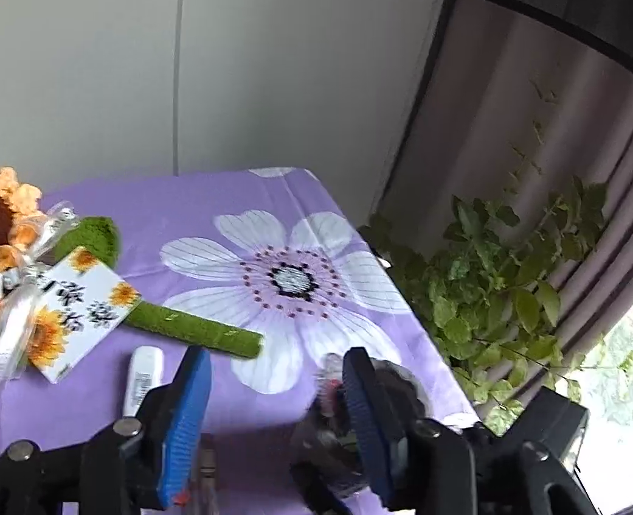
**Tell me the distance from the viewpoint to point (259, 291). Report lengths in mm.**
It's 361 millimetres away.

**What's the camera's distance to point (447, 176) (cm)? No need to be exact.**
It's 84 centimetres away.

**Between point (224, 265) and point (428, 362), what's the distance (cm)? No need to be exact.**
They're about 23 centimetres apart.

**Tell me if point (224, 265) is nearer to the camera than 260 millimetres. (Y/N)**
N

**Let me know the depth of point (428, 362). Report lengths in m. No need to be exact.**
The camera is 0.34 metres from point (428, 362).

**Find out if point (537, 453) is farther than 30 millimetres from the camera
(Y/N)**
Y

